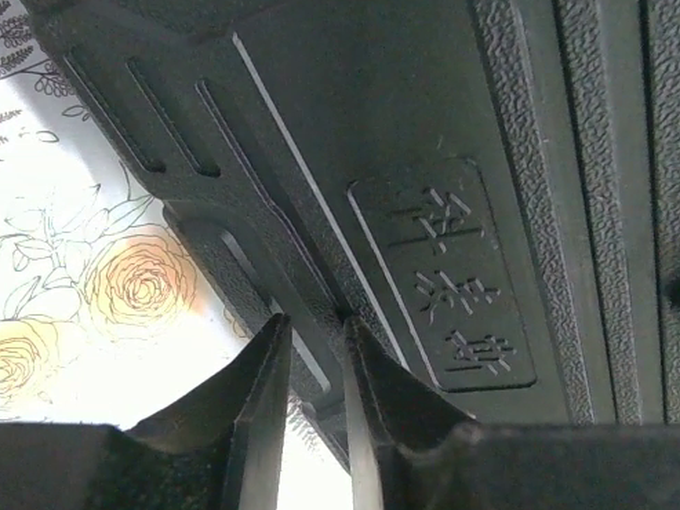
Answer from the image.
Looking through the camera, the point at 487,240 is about 11.8 centimeters away.
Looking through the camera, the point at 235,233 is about 13.5 centimeters away.
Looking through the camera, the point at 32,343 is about 14.8 centimeters away.
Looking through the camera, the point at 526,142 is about 10.0 centimeters away.
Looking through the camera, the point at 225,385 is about 9.2 centimeters away.
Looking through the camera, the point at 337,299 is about 14.4 centimeters away.
